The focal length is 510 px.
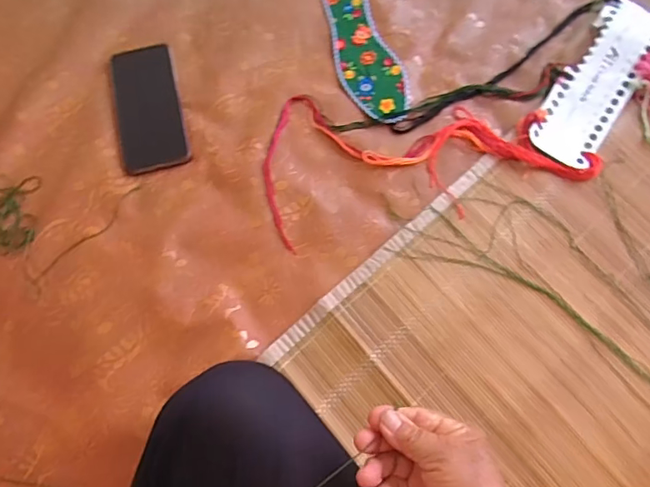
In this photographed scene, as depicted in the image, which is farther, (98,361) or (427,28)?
(427,28)

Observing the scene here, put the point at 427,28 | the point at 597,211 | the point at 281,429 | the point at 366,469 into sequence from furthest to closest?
the point at 427,28, the point at 597,211, the point at 281,429, the point at 366,469

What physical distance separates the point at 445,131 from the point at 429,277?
0.177 meters

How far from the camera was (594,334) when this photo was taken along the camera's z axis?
1.754ft

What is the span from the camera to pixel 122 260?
0.552 metres

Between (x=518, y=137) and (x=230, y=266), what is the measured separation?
36.7 cm

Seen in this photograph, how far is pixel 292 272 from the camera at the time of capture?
560mm

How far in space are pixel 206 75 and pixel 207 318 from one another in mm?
297

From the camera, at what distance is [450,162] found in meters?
0.595

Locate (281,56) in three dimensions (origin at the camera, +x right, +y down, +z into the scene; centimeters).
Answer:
(-5.4, -23.3, 63.9)

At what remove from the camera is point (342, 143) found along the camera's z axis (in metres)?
0.594

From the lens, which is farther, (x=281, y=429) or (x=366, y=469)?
(x=281, y=429)

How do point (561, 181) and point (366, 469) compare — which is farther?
point (561, 181)

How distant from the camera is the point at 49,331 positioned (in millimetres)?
534

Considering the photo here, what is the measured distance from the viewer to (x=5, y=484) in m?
0.508

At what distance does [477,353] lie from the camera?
53.4cm

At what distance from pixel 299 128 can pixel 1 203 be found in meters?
0.345

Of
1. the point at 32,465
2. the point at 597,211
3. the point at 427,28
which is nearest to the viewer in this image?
the point at 32,465

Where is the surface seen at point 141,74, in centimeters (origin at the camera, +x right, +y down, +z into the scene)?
(-22.1, -20.4, 62.6)

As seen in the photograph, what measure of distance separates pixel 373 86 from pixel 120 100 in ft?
0.994

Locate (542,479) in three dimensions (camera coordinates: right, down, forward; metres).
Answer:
(0.217, 0.234, 0.495)

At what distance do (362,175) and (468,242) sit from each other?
0.473 ft

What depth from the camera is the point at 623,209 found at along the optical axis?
0.581 m
